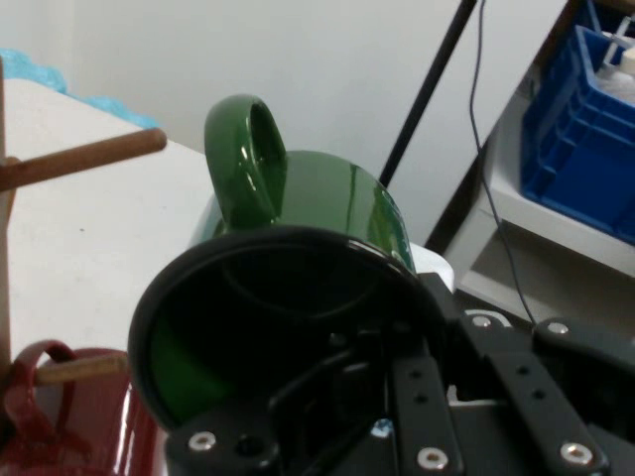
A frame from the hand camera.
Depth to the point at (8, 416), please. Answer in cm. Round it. 32 cm
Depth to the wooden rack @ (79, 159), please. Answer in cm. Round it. 22 cm
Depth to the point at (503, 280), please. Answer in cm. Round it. 125 cm
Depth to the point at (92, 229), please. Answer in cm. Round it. 59 cm
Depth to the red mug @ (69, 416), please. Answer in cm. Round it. 31 cm
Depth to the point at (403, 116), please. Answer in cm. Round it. 104 cm
